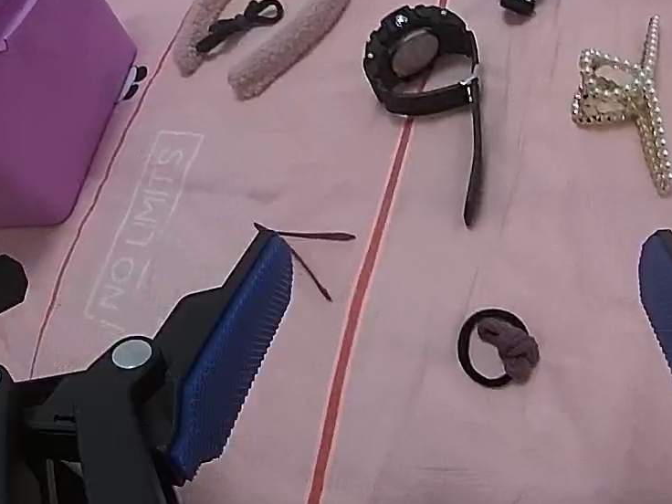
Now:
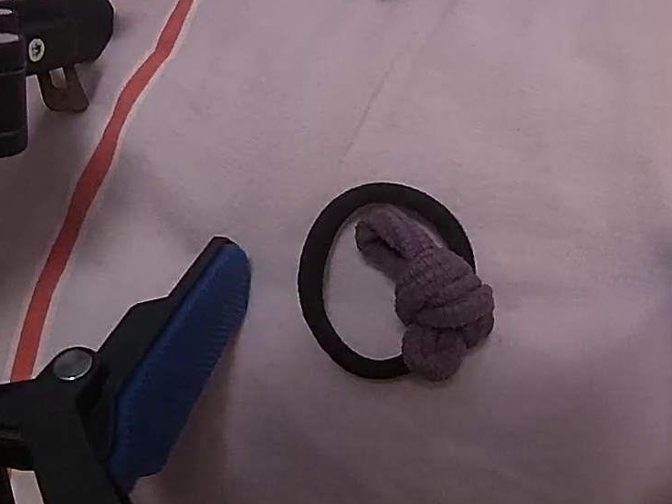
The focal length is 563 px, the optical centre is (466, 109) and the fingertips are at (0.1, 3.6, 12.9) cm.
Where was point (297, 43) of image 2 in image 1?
[436, 257]
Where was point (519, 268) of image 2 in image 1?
[547, 331]
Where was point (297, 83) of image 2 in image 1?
[441, 274]
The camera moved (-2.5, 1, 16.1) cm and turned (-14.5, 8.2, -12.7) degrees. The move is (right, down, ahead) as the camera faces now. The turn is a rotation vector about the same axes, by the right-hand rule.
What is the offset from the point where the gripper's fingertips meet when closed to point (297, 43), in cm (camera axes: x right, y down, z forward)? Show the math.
In image 1: (436, 257)
Lens distortion: too large to triangulate
Depth by eye ≈ 12.1 cm
Right of the camera ≈ -3.8 cm
Down from the camera ≈ -1.5 cm
From the fingertips = (right, down, depth) - fingertips = (-3.8, -1.5, 12.1) - (0.1, 3.6, 12.9) = (-3.9, -5.1, -0.8) cm
Would the fingertips close on that exact spot? no
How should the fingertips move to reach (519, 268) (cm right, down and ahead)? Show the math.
In image 1: (547, 331)
Lens distortion: large, but it mostly cancels out here
Without the rotation = (547, 331) rotated by (14.5, -8.2, 12.7) degrees = (431, 181)
Disparity in x = 431 - 519 = -88 px
Pixels from centre = 431 - 466 = -35 px
Depth = (focal length × move right - pixels from centre × move ahead) / disparity = (563 × (-2.5) - (-35) × 16.1) / (-88) = (-1407.5 - (-563.5)) / (-88) = -844 / (-88) = 9.6 cm
Right of the camera = (x - centre x) × depth / focal length = (519 - 466) × 9.6 / 563 = 0.9 cm
Down from the camera = (y - centre y) × depth / focal length = (268 - 109) × 9.6 / 563 = 2.7 cm
From the fingertips = (right, down, depth) - fingertips = (0.9, 2.7, 9.6) - (0.1, 3.6, 12.9) = (0.8, -0.9, -3.3) cm
Would the fingertips close on that exact spot? maybe
